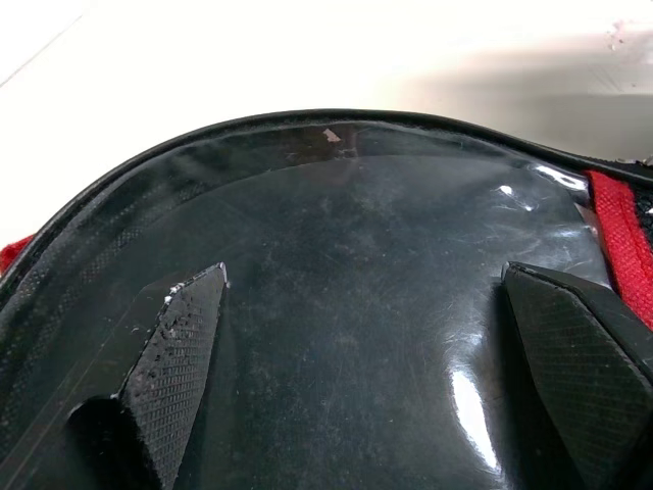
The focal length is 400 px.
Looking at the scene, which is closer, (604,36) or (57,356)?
(57,356)

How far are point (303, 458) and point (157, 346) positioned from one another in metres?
0.040

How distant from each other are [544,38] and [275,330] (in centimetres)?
21.4

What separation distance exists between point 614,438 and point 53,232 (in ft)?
0.431

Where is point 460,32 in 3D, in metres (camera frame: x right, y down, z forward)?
(0.073, -0.116, 0.213)

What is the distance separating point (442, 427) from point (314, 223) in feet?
0.211

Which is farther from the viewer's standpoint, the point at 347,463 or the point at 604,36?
the point at 604,36

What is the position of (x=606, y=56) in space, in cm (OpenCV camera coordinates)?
(14.1, -9.6, 19.8)

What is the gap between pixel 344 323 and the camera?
10.1cm

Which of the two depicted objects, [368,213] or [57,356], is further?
[368,213]

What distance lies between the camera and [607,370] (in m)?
0.063

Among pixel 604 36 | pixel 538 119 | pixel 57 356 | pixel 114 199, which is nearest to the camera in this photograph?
pixel 57 356

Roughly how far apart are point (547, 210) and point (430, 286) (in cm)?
4.4

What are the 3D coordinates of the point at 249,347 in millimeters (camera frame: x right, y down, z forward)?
(-18, 24, 98)

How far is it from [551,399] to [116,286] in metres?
0.109

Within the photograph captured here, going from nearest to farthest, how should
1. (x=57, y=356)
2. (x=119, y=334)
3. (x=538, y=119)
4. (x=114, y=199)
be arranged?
1. (x=119, y=334)
2. (x=57, y=356)
3. (x=114, y=199)
4. (x=538, y=119)

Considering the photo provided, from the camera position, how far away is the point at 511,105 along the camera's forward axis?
16.8 centimetres

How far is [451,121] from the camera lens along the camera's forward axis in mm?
137

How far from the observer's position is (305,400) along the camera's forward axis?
0.090 meters

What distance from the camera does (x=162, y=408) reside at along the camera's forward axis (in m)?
0.066

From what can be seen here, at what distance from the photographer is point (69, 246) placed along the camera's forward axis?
111mm

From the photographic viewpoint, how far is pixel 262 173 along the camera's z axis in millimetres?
135

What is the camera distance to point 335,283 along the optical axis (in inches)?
4.25
